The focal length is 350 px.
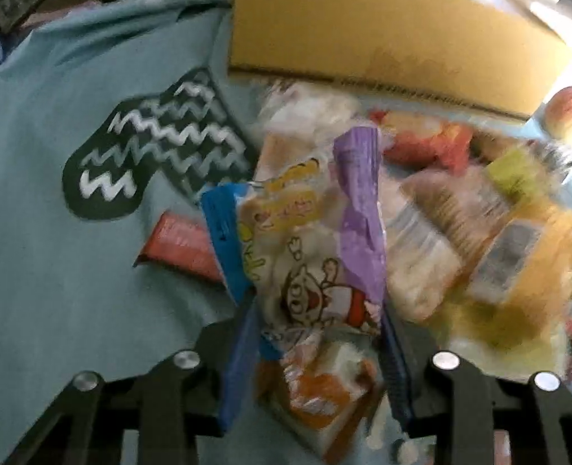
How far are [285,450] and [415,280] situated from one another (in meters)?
0.099

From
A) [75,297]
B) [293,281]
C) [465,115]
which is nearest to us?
[293,281]

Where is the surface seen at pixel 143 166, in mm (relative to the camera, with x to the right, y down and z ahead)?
(-90, -40, 202)

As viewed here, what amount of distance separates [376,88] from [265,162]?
0.152 m

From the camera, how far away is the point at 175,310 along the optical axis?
16.4cm

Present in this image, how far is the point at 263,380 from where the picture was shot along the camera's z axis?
0.469 ft

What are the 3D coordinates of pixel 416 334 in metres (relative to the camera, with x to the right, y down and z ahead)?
(0.036, 0.029, 0.090)

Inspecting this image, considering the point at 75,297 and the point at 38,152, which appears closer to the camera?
the point at 75,297

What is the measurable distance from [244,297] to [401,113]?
0.669 ft

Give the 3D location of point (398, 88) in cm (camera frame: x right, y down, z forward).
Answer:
(9.9, -12.7, 27.8)

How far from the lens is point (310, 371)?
0.431ft

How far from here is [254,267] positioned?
11.4 cm

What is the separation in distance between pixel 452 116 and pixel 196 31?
0.879ft

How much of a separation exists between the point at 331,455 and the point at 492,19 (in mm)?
317

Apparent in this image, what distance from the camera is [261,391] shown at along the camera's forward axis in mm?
144

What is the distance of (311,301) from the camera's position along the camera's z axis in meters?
0.103

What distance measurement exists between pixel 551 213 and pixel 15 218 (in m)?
0.319

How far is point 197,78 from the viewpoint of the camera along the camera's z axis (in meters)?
0.257

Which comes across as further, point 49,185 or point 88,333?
point 49,185

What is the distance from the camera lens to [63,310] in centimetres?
15.4

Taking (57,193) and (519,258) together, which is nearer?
(519,258)

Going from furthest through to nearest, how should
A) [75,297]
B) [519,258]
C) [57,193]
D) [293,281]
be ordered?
[57,193] → [75,297] → [519,258] → [293,281]

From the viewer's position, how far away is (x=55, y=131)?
0.216 m
